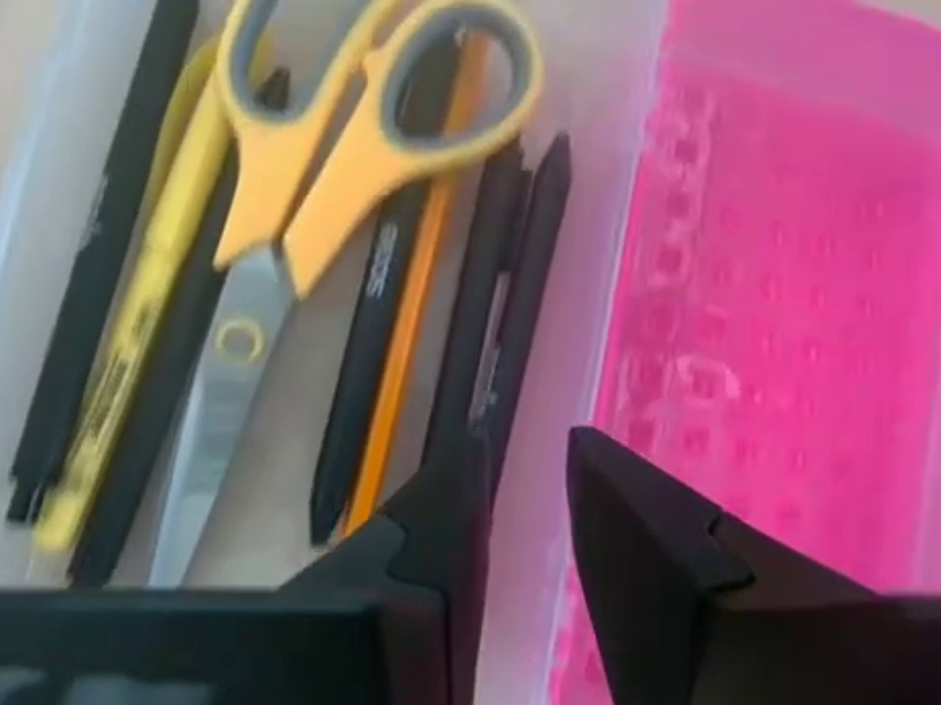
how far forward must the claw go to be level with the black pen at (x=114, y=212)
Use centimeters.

6cm.

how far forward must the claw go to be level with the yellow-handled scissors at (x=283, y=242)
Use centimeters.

6cm.

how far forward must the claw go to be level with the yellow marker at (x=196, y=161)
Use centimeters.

7cm.

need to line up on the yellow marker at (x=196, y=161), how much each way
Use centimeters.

Left: 8cm, up: 5cm.

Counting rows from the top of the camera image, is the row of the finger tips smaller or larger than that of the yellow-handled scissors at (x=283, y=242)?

Larger.

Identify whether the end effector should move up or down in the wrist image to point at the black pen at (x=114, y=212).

Up.

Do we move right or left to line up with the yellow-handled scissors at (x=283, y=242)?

Left.

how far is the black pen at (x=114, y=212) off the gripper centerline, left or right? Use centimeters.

Left: 9cm.

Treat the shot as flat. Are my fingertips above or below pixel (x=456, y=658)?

Above.

